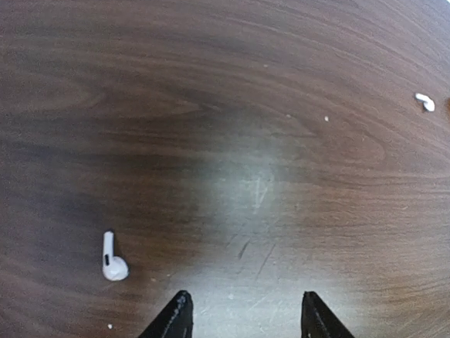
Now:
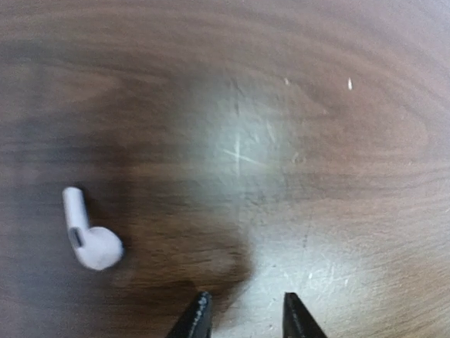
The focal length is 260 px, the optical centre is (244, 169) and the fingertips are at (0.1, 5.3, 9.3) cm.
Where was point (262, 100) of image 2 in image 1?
[273, 124]
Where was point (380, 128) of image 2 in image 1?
[347, 145]
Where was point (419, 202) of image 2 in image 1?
[378, 197]
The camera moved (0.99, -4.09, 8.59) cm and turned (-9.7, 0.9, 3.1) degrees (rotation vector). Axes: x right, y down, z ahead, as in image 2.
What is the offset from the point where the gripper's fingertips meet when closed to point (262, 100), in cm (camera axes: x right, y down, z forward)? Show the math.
In image 1: (273, 124)
Lens distortion: too large to triangulate
Depth: about 11.3 cm
Right of the camera = (x - centre x) * depth / focal length = (262 - 244) * 11.3 / 260 = 0.8 cm
Down from the camera = (y - centre y) * depth / focal length = (100 - 169) * 11.3 / 260 = -3.0 cm
Offset = (right, down, depth) - fingertips = (0.8, -3.0, 11.3) - (0.1, 5.3, 9.3) = (0.7, -8.3, 2.0) cm
Between the fingers? no
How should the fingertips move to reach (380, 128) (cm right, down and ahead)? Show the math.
In image 1: (347, 145)
Lens distortion: too large to triangulate
Depth: about 13.4 cm
Right of the camera: about 7.8 cm
Down from the camera: about -2.4 cm
Offset = (right, down, depth) - fingertips = (7.8, -2.4, 13.4) - (0.1, 5.3, 9.3) = (7.7, -7.7, 4.1) cm
Between the fingers? no
